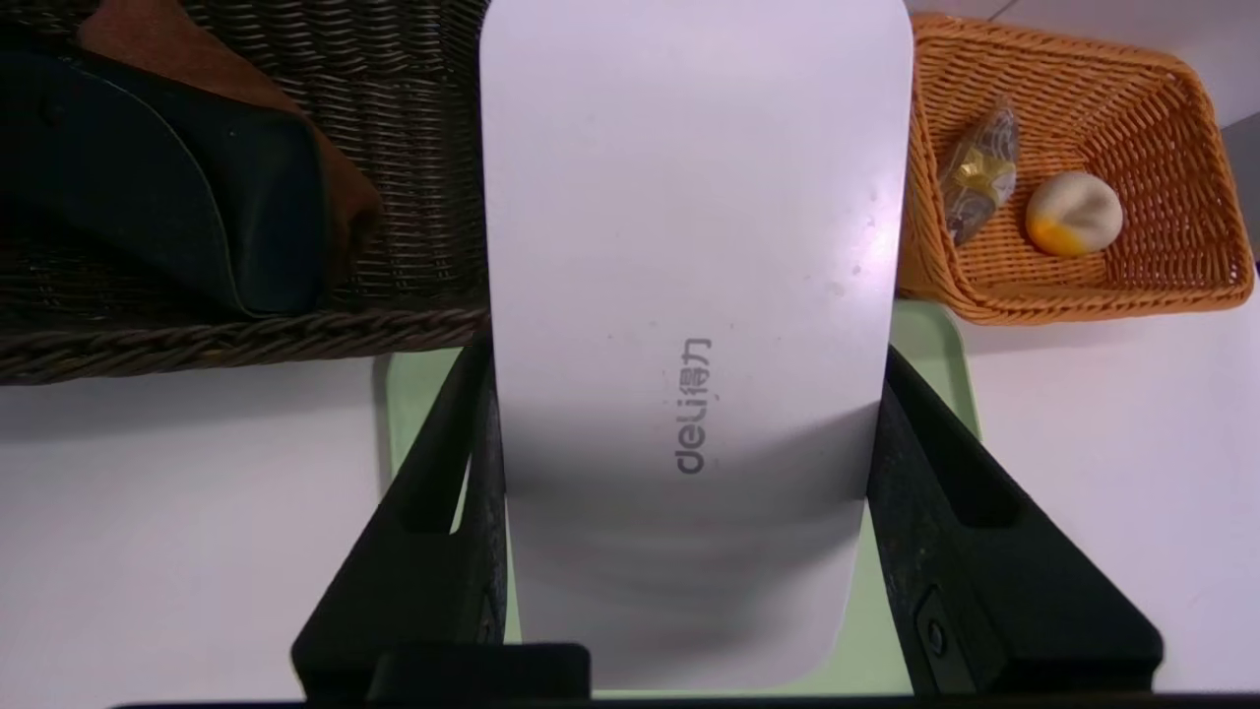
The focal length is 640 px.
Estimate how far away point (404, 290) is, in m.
0.336
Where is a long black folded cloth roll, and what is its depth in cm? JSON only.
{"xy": [148, 186], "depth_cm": 21.0}
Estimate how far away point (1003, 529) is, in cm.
8.2
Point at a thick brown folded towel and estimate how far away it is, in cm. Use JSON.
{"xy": [197, 60], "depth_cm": 25.2}
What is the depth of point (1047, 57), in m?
0.432
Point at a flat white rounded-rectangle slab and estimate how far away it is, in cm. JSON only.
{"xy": [690, 245], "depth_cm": 9.8}
